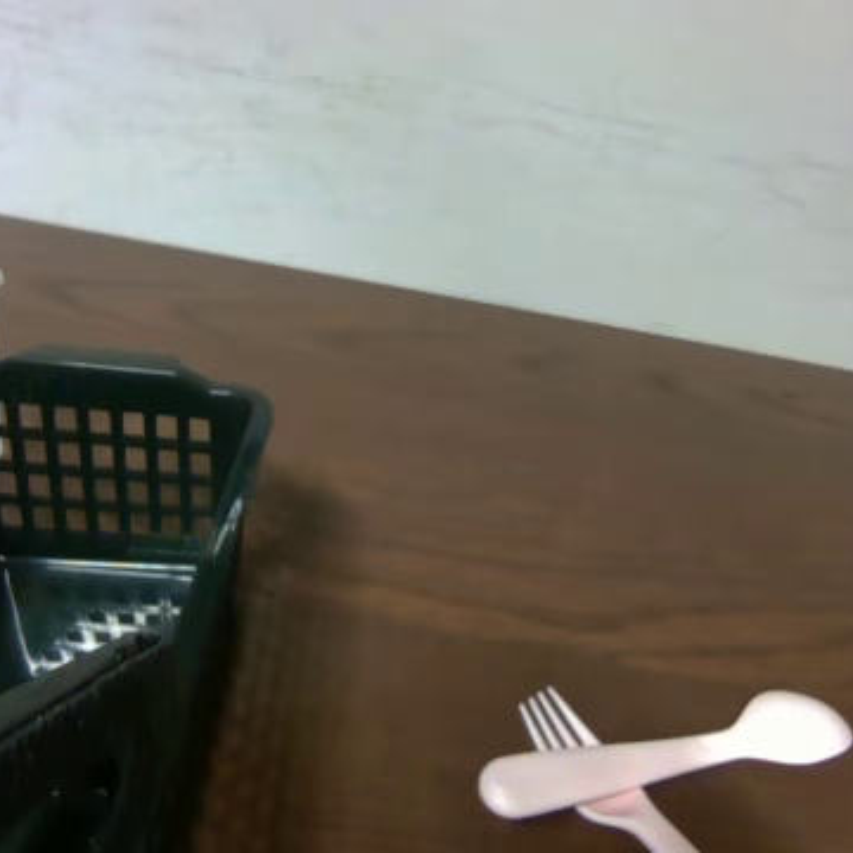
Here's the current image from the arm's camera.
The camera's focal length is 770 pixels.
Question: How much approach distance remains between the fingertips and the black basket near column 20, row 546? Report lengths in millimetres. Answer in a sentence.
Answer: Looking down the gripper's axis, the fingertips are behind the black basket near column 20, row 546 by 189 millimetres.

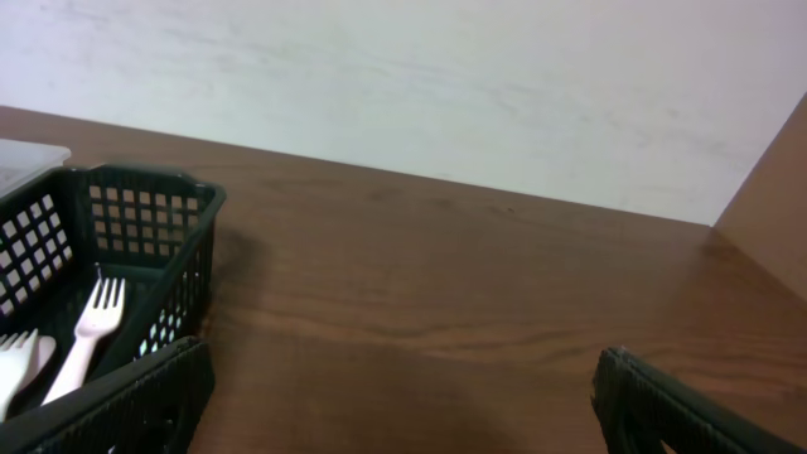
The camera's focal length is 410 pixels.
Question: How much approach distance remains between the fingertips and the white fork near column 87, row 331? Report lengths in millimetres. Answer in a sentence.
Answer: Looking down the gripper's axis, the fingertips are behind the white fork near column 87, row 331 by 145 millimetres.

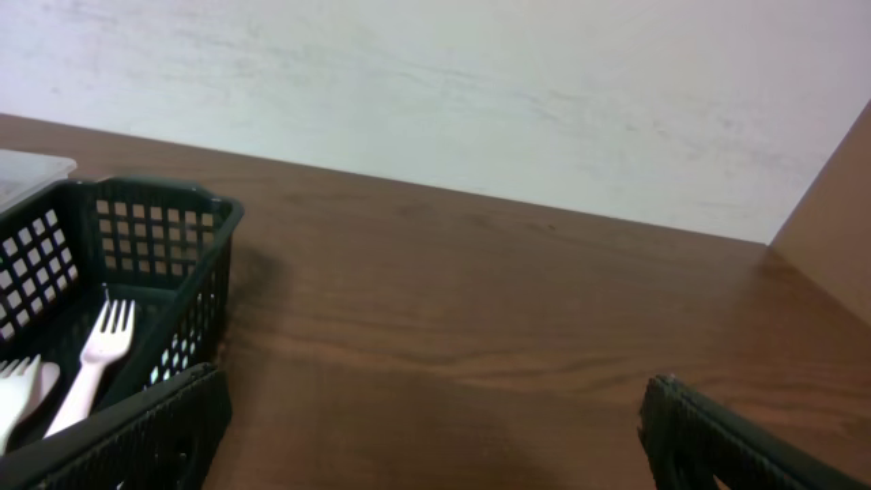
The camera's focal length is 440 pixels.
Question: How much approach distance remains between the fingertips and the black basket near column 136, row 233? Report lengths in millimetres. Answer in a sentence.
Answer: Looking down the gripper's axis, the fingertips are behind the black basket near column 136, row 233 by 229 millimetres.

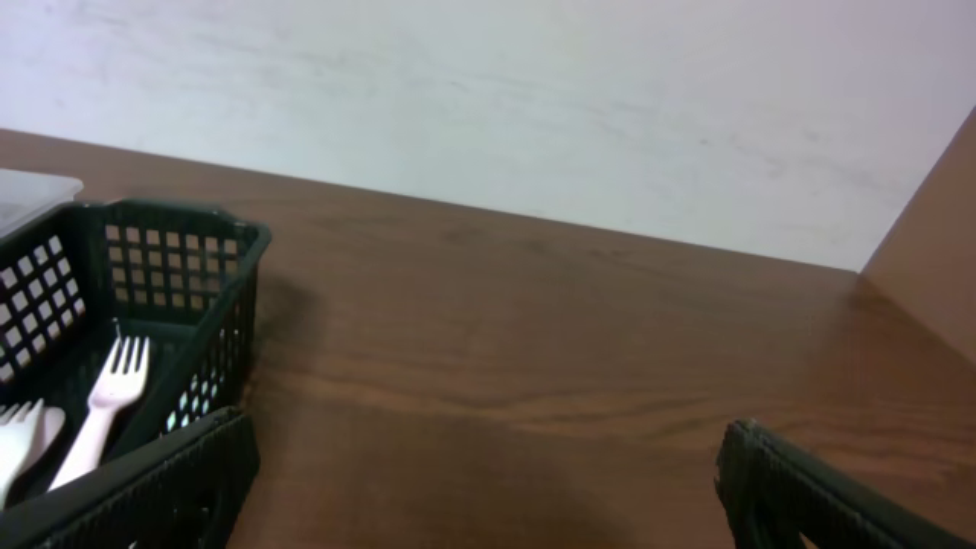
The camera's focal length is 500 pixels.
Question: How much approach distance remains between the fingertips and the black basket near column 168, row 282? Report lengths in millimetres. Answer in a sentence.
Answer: Looking down the gripper's axis, the fingertips are behind the black basket near column 168, row 282 by 223 millimetres.

